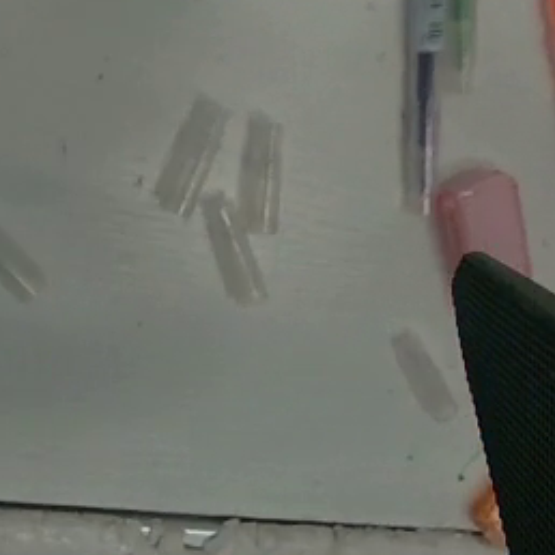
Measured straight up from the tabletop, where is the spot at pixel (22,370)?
0.0 in.

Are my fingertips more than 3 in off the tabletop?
Yes.

